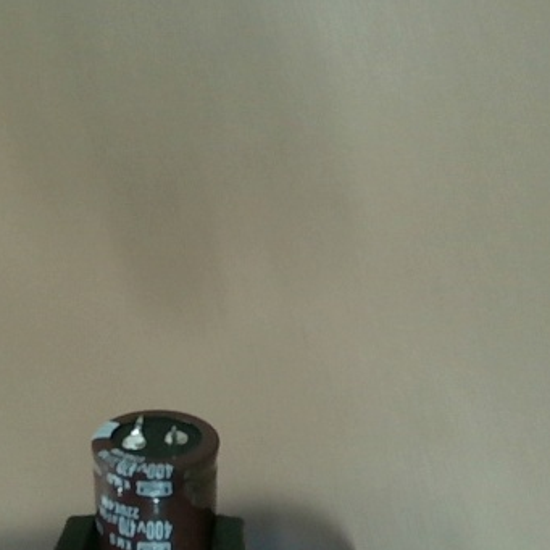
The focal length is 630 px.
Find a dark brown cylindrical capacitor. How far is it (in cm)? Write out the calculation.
Position in the image: (152, 518)
Endpoints: (95, 520), (213, 520)
Span in pixels = 213 − 95 = 118 px
Real span ≈ 2.7 cm
Distance from the camera = focal length × real span / span in pixels = 630 × 2.7 / 118 = 14.4 cm
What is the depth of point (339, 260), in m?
0.261
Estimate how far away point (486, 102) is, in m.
0.238
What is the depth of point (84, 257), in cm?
28.7
